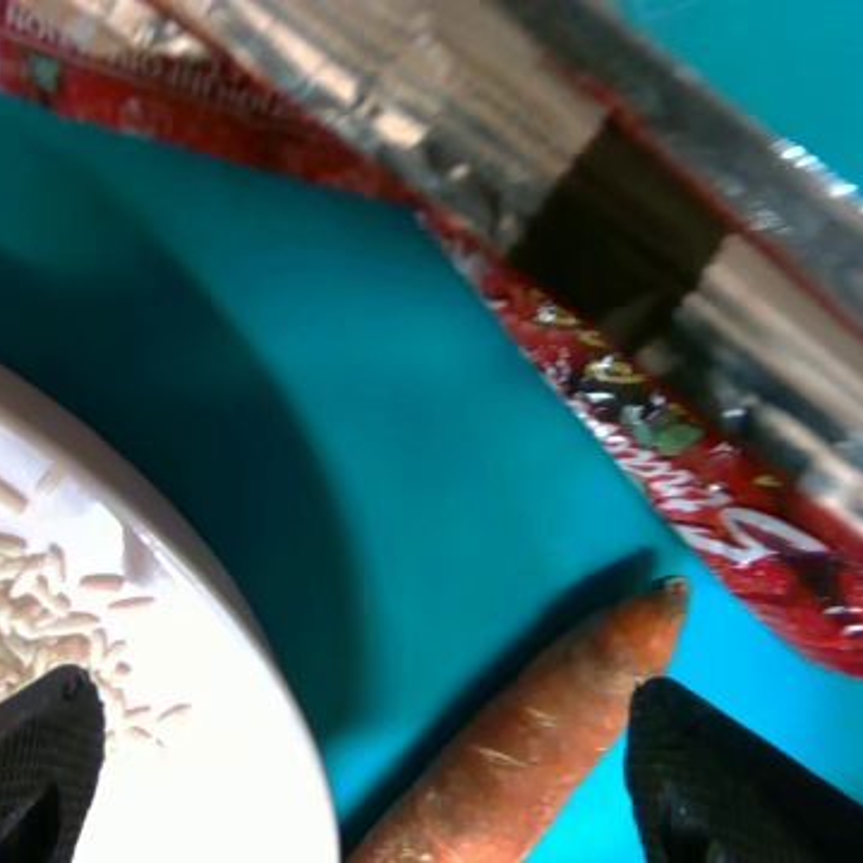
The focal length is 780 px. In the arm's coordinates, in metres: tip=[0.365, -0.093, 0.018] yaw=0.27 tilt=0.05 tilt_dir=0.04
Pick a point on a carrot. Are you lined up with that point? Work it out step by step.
Carrot: pixel (473, 816)
Where the gripper would land: (352, 599)
Error right in the image ≈ 0.017 m
Error up in the image ≈ -0.028 m
Image right, in the arm's axes = (cos(yaw), sin(yaw)) = (cos(0.27), sin(0.27)) = (0.964, 0.267)
Image up, in the arm's axes = (-sin(yaw), cos(yaw)) = (-0.267, 0.964)
Move = error right × image right + error up × image up = 0.017 × (0.964, 0.267) + (-0.028) × (-0.267, 0.964) = (0.024, -0.022) m
New position = tip + move = (0.365, -0.093) + (0.024, -0.022) = (0.389, -0.115) m
Length of the move = √(0.024² + (-0.022)²) = 0.033 m
Lined up (within 0.02 m)? 0.033 ≥ 0.02, so no
